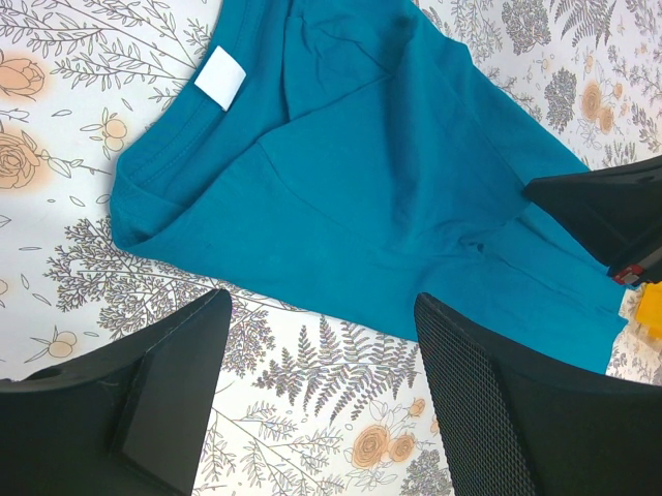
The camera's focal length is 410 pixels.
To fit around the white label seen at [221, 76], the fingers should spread 2.2 centimetres.
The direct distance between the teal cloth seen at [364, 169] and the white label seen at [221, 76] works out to 11.3 centimetres.
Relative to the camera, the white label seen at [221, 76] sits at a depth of 22.6 centimetres.
